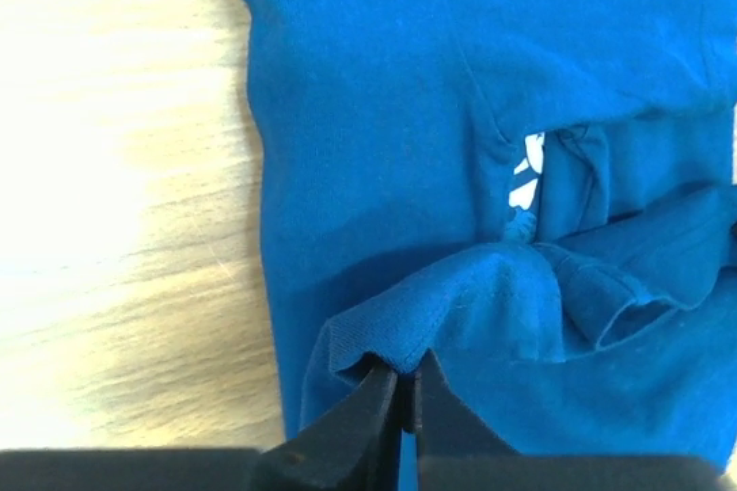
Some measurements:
Could you tell me how far to the left or right the blue cloth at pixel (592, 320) is from the fingers? 0.061 m right
Forward distance along the gripper's pointing direction, fingertips to the blue cloth? 0.027 m
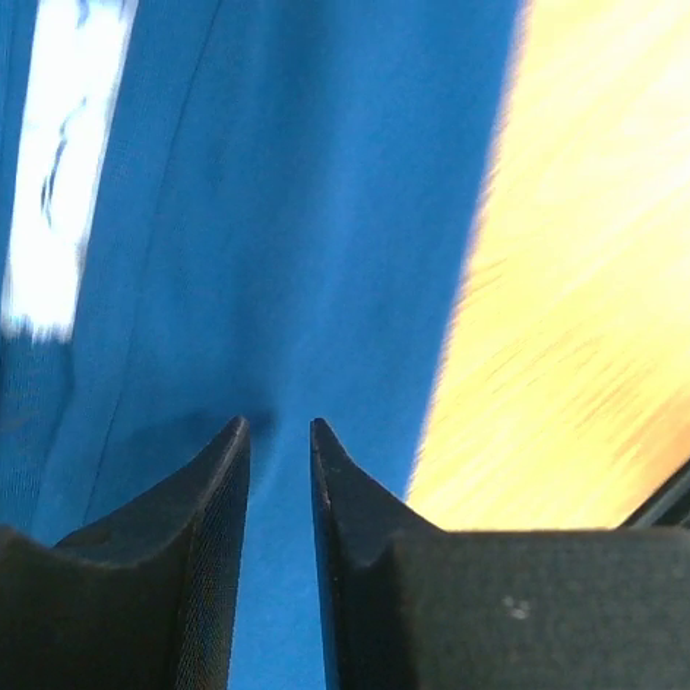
Could you tell me how far to the left or right the blue cloth at pixel (288, 190) is from the fingers? 0.003 m right
Forward distance along the gripper's pointing direction, fingertips to the blue cloth at pixel (288, 190)? 0.049 m
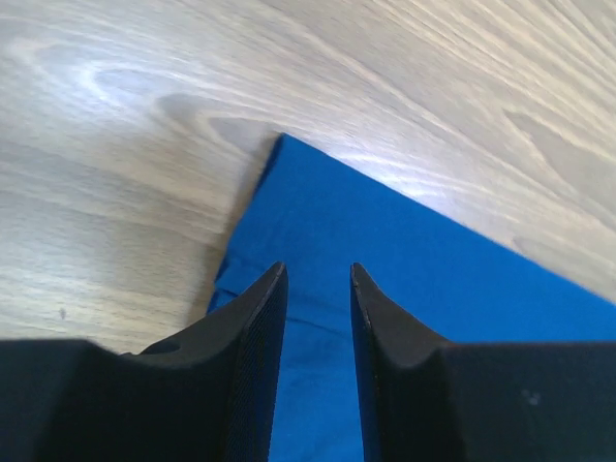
Forward distance along the gripper's pointing direction, fingertips to the blue cloth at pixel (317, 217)? 0.060 m
